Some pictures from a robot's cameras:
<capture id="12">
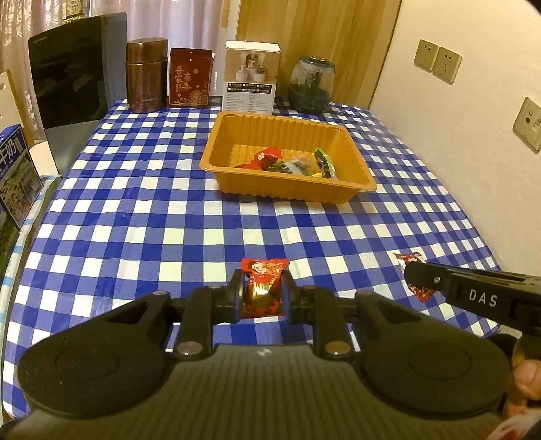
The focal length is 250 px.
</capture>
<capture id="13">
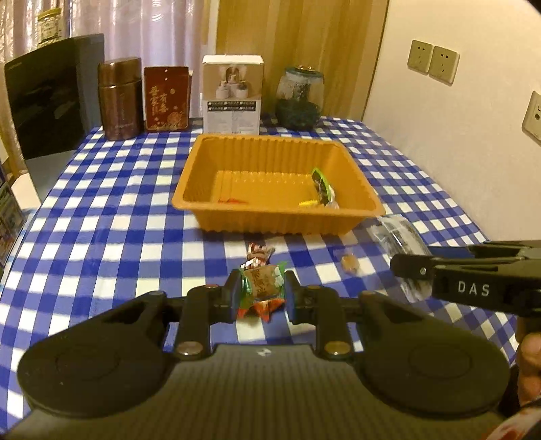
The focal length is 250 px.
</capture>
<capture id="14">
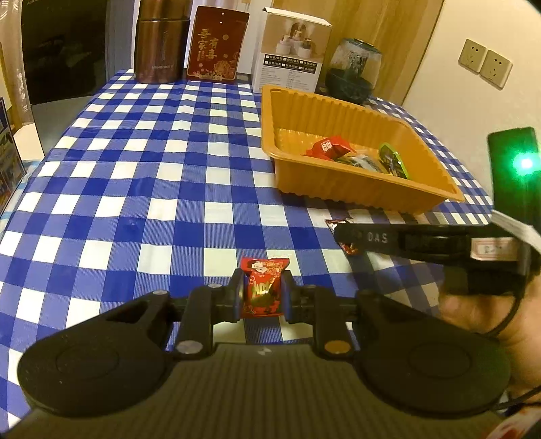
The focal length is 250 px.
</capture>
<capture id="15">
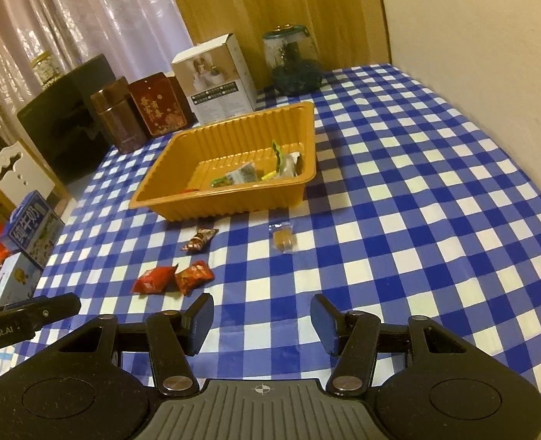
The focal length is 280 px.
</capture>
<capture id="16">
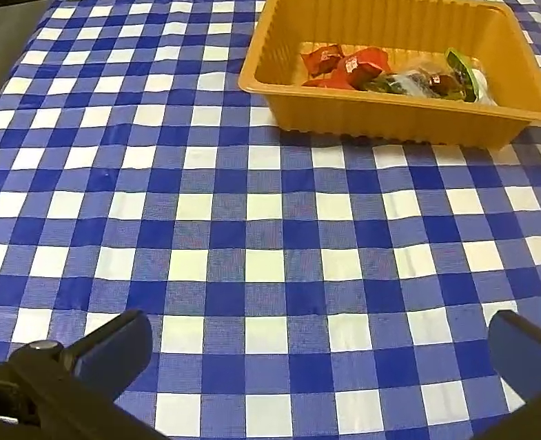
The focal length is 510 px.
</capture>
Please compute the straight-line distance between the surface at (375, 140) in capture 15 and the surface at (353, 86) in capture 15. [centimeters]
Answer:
approx. 25.4 cm
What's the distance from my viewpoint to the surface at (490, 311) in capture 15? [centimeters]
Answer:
approx. 21.1 cm
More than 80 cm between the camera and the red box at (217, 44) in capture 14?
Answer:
no
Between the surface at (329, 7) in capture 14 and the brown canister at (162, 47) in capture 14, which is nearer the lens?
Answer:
the brown canister at (162, 47) in capture 14
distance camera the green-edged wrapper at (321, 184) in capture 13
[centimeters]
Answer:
approx. 40.6 cm
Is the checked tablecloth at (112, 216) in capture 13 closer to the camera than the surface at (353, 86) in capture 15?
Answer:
yes
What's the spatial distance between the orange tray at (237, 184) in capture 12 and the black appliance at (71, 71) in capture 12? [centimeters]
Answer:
approx. 75.6 cm
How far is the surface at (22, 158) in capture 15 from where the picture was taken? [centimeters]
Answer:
approx. 111.1 cm
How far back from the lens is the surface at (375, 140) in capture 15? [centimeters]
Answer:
approx. 44.5 cm
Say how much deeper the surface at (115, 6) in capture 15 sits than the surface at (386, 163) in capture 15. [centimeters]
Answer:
approx. 67.3 cm
